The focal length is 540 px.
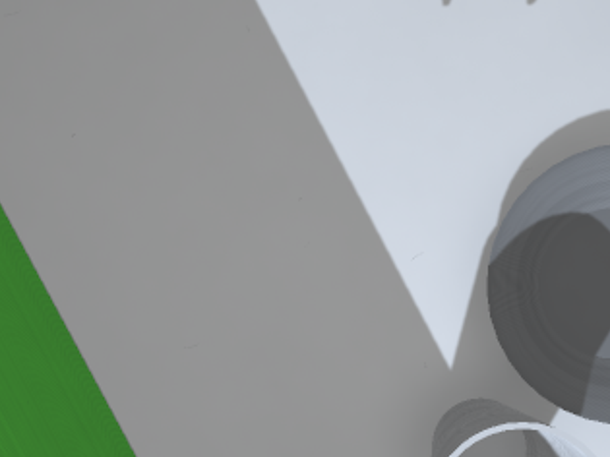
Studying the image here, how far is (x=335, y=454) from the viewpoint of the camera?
33.8 centimetres

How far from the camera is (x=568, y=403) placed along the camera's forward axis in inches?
11.94

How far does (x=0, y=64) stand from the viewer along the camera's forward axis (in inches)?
14.90

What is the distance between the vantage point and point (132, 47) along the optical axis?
1.211 ft

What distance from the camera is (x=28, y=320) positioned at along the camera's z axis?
34.08 inches

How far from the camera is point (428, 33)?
34.7cm

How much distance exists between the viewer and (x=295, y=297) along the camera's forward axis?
13.67 inches

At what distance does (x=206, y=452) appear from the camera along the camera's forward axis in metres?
0.348
